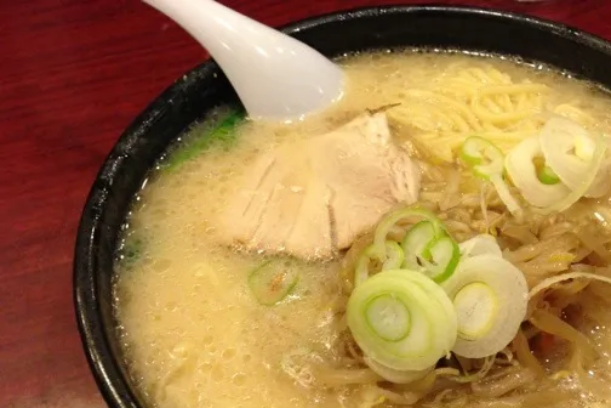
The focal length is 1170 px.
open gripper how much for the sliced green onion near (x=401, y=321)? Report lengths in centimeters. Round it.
Just about 3 centimeters.
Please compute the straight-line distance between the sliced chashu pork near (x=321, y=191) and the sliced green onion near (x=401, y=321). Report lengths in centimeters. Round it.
~8 centimeters
